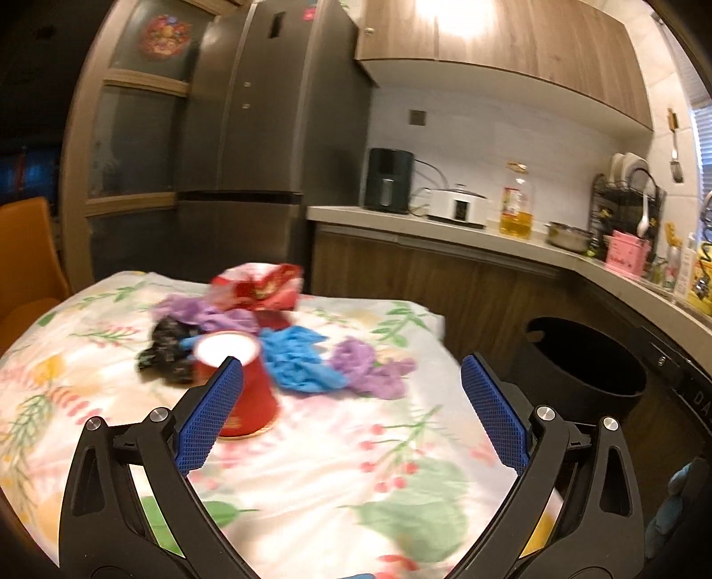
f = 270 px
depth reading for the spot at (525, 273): 78 cm.
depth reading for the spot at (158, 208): 104 cm.
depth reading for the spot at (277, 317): 33 cm.
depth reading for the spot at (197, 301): 26 cm.
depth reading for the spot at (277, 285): 35 cm.
